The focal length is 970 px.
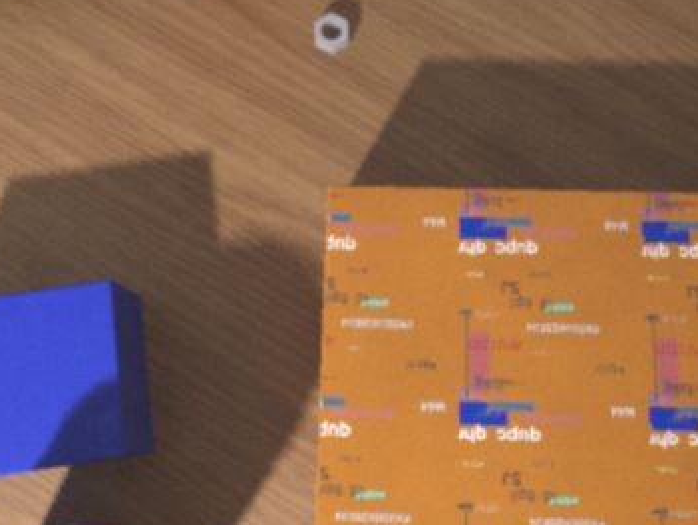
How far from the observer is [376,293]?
0.405 metres

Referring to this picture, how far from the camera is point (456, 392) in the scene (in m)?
0.397

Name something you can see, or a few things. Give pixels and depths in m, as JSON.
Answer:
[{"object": "box", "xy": [26, 382], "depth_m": 0.404}]

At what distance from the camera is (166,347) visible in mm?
457

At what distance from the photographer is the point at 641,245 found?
40.5cm
